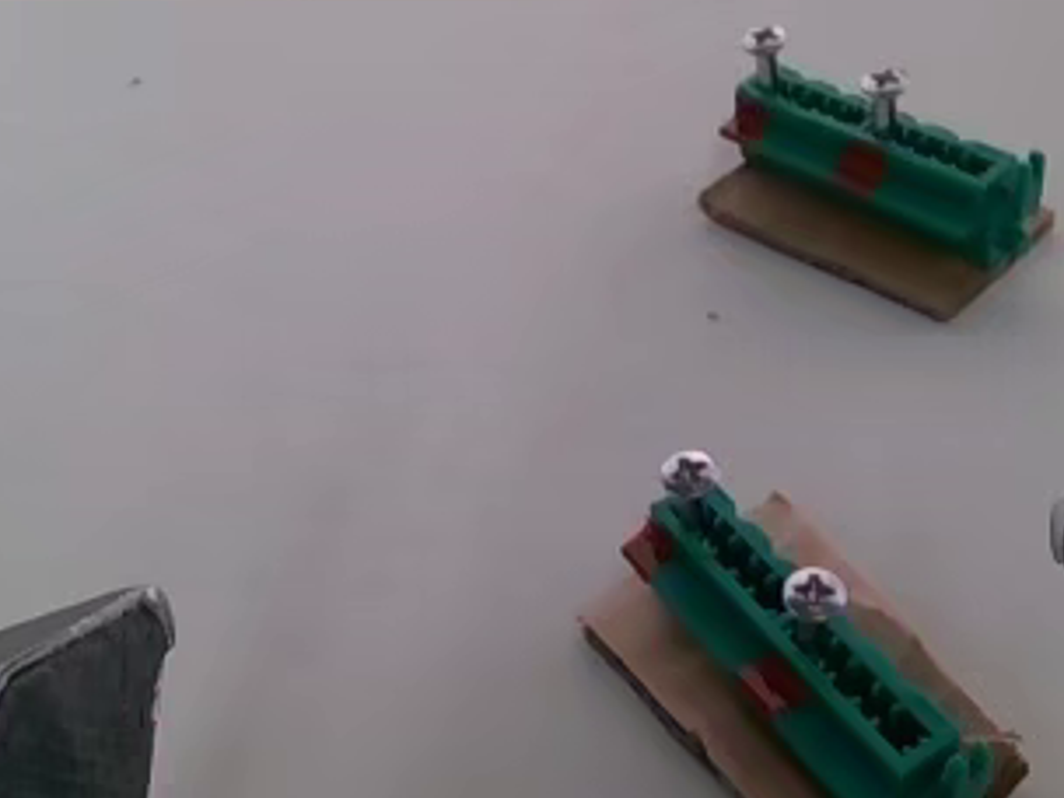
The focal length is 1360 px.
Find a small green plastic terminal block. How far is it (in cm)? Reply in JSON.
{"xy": [873, 740], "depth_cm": 13.1}
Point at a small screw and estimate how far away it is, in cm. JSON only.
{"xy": [764, 40], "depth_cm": 20.0}
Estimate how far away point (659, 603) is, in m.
0.159
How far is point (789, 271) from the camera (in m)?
0.201
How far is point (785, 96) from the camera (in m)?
0.197
